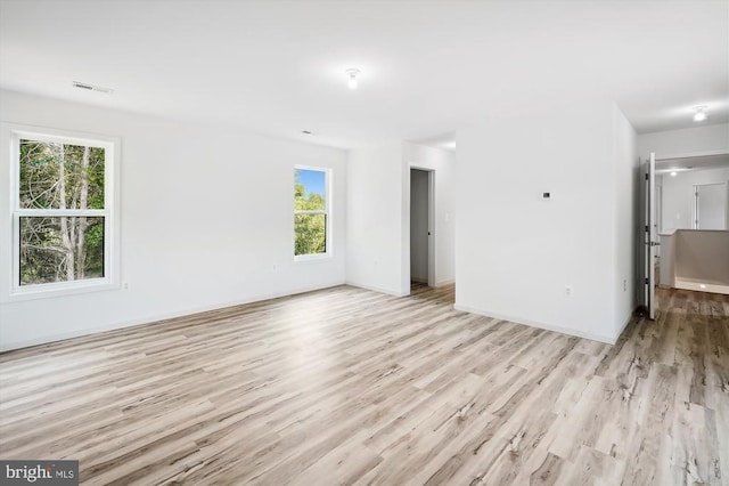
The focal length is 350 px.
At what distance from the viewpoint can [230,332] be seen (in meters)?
4.02

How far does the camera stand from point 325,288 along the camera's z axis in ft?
20.8

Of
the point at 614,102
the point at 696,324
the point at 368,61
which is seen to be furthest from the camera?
the point at 696,324

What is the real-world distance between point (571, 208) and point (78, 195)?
5535mm

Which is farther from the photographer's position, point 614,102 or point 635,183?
point 635,183

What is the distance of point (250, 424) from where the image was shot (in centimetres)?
225

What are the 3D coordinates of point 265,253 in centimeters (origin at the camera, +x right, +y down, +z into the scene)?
(-156, 17, 555)

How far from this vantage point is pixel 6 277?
3.48 m

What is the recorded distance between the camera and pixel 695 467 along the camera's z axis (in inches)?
73.7

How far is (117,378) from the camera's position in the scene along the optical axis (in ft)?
9.53

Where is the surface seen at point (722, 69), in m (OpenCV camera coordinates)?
(2.89, -1.40, 2.84)

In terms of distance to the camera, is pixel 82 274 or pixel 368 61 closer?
pixel 368 61

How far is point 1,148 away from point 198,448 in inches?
142

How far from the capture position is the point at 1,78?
313 centimetres

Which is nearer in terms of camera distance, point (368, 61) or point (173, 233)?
point (368, 61)

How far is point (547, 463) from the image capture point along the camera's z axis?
74.7 inches

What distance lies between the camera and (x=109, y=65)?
287 centimetres

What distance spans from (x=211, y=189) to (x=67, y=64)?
219cm

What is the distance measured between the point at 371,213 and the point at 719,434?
15.8 ft

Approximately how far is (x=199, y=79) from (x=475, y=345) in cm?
367

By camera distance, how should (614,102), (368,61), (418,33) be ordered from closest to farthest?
(418,33), (368,61), (614,102)

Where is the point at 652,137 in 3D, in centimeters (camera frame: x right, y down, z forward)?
(406, -149, 496)

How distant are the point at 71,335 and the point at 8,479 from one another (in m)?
2.42
